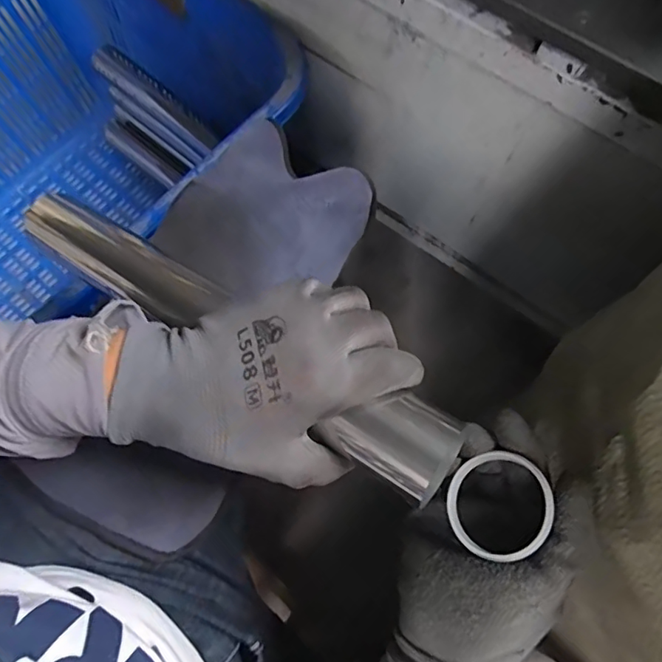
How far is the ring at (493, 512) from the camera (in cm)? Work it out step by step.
Edge pixels: (499, 448), (499, 562)
Actual size ≈ 6.8 cm
Size in pixels = 562 - 448 = 114 px
Focal length ≈ 510 px
Distance from the camera = focal length × actual size / size in pixels = 510 × 6.8 / 114 = 30.4 cm
